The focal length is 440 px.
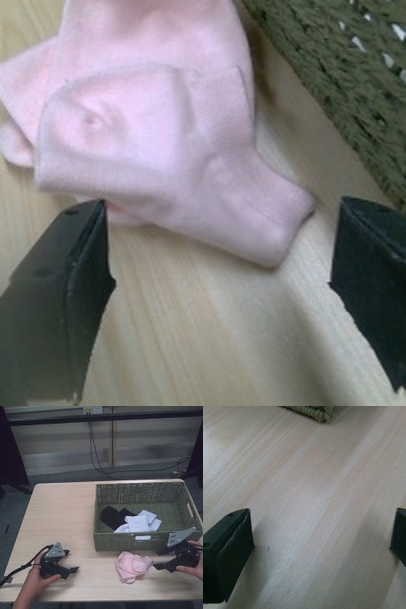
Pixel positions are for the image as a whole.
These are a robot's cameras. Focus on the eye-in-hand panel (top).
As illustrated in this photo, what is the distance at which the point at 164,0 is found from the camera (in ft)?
0.589

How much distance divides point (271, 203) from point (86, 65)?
0.305 ft

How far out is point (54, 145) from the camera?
5.83 inches

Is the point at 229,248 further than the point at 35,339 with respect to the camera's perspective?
Yes

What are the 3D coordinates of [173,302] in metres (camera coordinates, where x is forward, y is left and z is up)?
(0.152, 0.011, -0.035)

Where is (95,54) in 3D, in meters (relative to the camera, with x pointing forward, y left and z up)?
(0.177, 0.045, 0.061)

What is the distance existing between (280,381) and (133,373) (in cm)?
4.8

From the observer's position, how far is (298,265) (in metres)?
0.152

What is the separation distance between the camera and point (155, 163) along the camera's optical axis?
0.486 feet

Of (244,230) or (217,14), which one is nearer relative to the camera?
(244,230)

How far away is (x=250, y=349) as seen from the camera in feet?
0.468

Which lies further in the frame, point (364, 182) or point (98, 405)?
point (364, 182)

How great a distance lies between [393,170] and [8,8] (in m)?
0.206

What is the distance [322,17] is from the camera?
0.479ft

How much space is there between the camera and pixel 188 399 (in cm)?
13.9

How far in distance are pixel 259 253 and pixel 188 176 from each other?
0.036 m

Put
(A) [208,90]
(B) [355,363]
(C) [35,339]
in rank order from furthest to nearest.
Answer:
(A) [208,90] → (B) [355,363] → (C) [35,339]

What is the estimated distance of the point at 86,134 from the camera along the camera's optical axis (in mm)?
151

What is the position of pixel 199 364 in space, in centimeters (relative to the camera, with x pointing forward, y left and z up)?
(14.2, 0.1, -5.3)

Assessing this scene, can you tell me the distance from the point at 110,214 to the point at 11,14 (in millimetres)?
138

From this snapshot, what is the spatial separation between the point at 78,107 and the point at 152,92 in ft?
0.089

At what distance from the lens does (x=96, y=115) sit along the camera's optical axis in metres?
0.155

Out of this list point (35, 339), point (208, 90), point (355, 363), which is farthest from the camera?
point (208, 90)
